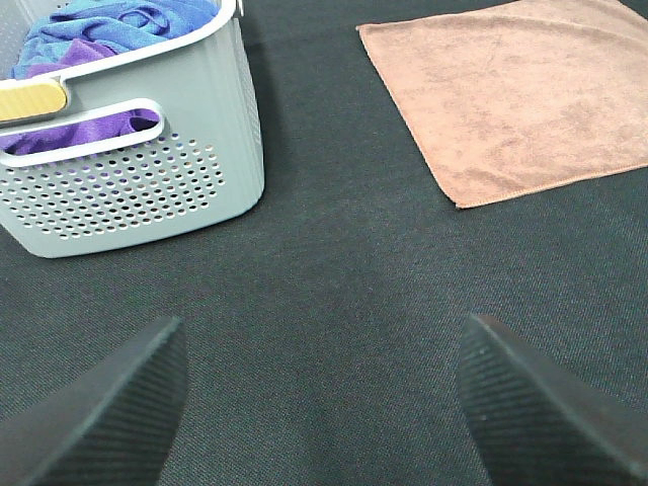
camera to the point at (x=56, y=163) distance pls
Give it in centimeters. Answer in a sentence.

The point at (x=56, y=163) appears at a camera distance of 37.8 cm.

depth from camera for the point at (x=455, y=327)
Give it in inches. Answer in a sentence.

The point at (x=455, y=327) sits 15.4 in from the camera.

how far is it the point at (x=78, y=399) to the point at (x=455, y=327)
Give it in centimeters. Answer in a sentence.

In the real scene, the point at (x=78, y=399) and the point at (x=455, y=327) are separated by 34.5 cm, point to point.

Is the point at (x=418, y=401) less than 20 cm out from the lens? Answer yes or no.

No.

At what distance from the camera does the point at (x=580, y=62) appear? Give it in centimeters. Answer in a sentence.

The distance between the lens and the point at (x=580, y=62) is 58.6 cm.

